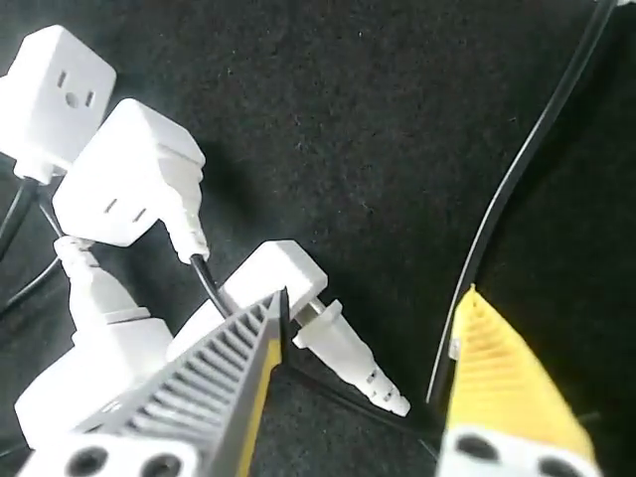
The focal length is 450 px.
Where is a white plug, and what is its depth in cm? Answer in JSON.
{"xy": [135, 176], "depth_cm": 14.6}
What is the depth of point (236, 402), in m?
0.09
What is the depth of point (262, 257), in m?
0.13
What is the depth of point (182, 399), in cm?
8.6
